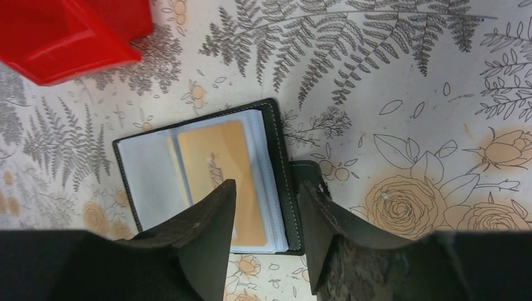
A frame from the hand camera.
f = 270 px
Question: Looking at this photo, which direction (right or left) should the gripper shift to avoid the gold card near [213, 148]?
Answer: Right.

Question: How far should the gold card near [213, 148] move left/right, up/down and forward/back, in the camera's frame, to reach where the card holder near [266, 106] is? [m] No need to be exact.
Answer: Right by 0.04 m, up by 0.03 m and back by 0.01 m.

